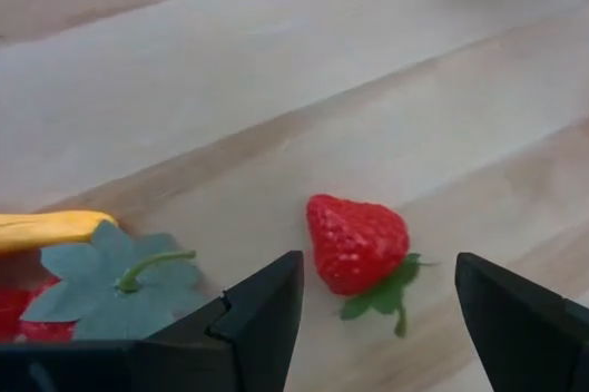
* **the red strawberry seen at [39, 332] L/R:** left
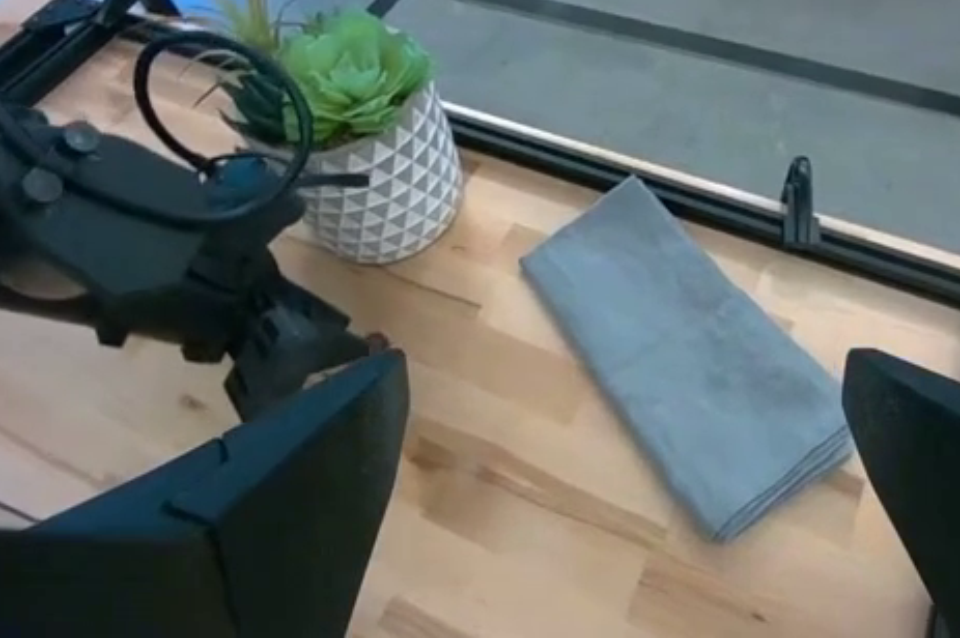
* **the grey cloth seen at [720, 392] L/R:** right
